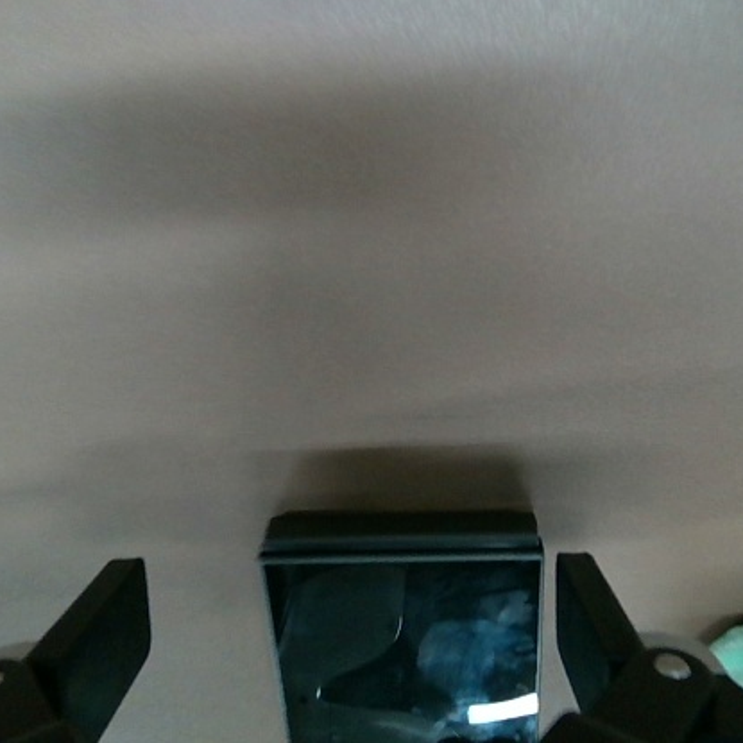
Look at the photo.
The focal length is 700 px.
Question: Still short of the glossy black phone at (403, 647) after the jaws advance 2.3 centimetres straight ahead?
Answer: no

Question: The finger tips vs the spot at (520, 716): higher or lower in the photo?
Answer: higher

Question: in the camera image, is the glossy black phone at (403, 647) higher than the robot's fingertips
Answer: no

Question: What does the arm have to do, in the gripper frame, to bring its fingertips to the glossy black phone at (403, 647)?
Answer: 1.2 centimetres to the right, 2.8 centimetres down, 1.2 centimetres forward

